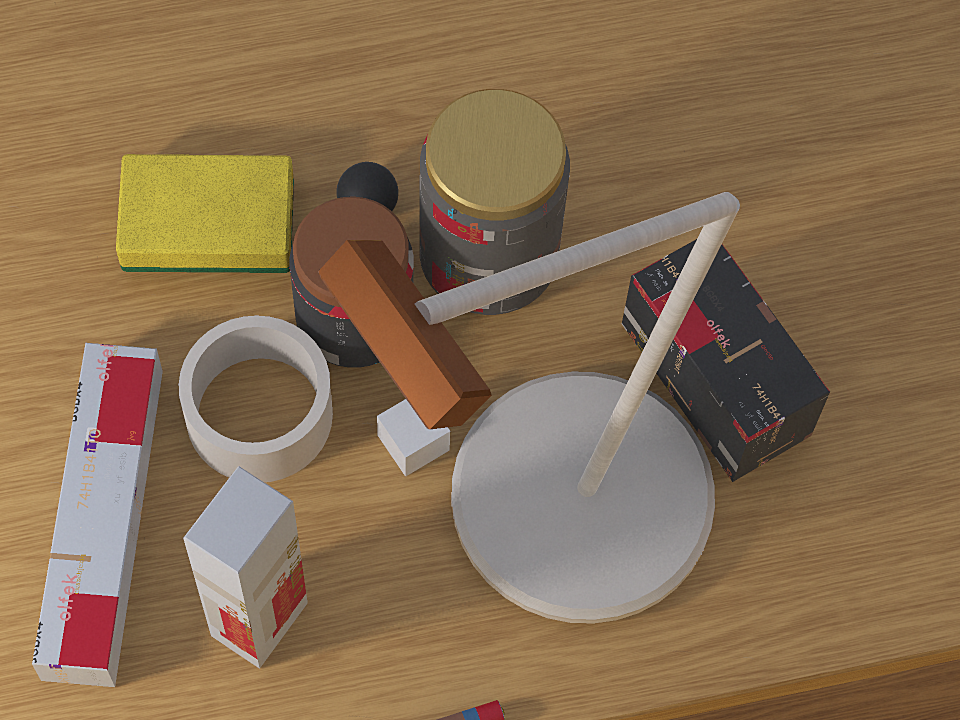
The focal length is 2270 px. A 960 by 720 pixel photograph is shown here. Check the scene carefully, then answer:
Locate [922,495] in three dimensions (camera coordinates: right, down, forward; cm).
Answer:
(27.4, 8.4, 140.6)

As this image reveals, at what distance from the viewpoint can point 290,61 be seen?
1.519 meters

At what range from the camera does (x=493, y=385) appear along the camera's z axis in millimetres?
1429

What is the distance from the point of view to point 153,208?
1439 millimetres

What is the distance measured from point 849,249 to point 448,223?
28.8cm

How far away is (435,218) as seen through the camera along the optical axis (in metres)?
1.356

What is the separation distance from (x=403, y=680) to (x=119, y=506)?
0.198 meters

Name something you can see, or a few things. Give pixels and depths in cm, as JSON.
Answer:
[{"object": "cube", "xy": [410, 438], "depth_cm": 137.8}, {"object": "box", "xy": [248, 566], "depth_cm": 119.7}]

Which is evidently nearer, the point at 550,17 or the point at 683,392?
the point at 683,392

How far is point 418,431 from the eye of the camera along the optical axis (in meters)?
1.380

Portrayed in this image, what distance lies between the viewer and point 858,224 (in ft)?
4.859

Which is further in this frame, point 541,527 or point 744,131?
point 744,131

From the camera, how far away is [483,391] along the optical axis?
983 millimetres

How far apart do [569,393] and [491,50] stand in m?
0.262

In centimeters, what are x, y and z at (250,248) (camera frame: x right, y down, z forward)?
(-14.4, -7.0, 142.9)

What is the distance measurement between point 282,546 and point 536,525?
196 millimetres

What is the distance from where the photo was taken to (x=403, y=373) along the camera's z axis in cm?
98.3
